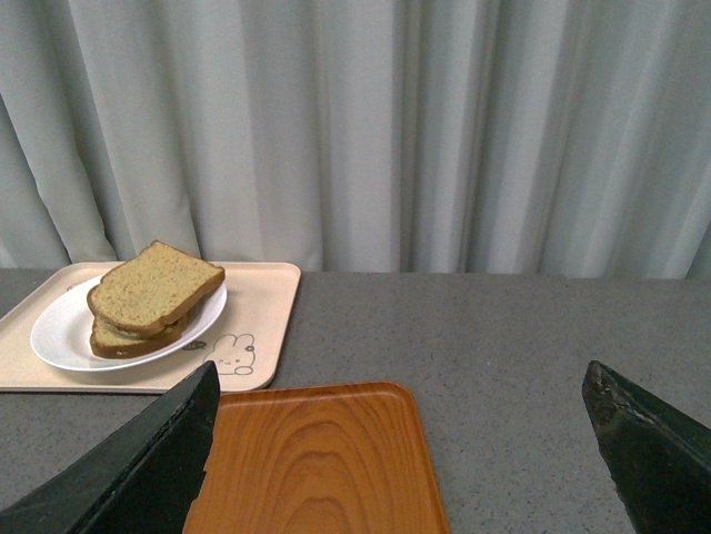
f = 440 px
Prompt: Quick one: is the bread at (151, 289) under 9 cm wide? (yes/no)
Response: no

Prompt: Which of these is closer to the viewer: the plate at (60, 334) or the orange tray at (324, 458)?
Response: orange tray

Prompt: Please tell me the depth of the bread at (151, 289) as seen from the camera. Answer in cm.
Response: 52.3

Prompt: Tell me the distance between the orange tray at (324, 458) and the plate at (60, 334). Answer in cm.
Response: 38.8

